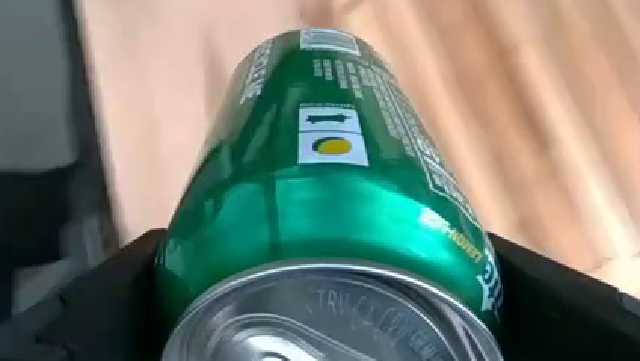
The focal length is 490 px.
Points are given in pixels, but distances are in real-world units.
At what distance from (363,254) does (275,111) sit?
3.9 centimetres

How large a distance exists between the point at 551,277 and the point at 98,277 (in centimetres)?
7.4

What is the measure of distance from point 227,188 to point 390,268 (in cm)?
3.0

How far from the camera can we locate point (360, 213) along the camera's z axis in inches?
3.03

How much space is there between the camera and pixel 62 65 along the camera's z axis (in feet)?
1.556

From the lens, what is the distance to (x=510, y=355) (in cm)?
9.0

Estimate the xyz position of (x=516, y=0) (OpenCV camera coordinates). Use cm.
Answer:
(11.3, -10.4, 28.7)

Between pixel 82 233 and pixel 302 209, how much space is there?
0.365 metres

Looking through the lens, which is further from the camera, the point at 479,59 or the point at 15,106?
the point at 15,106

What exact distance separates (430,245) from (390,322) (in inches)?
0.53

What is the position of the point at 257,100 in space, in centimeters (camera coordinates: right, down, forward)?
(-1.4, -1.8, 10.8)

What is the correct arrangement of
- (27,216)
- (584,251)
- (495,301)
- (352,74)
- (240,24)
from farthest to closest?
1. (240,24)
2. (27,216)
3. (584,251)
4. (352,74)
5. (495,301)

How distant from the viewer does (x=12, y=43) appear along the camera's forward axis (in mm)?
482

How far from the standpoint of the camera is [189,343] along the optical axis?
77 mm

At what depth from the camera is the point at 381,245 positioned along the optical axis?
0.076m

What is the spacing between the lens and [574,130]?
10.63 inches

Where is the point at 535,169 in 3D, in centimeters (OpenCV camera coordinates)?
(11.3, -0.6, 26.6)

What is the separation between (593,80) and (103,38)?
1.421 ft

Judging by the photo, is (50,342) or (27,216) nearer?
(50,342)

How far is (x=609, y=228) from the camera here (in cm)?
25.8

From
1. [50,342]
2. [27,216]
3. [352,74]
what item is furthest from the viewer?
[27,216]

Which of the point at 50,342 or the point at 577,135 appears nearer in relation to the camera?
the point at 50,342

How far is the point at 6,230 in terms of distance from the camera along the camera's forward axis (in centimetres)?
42.4
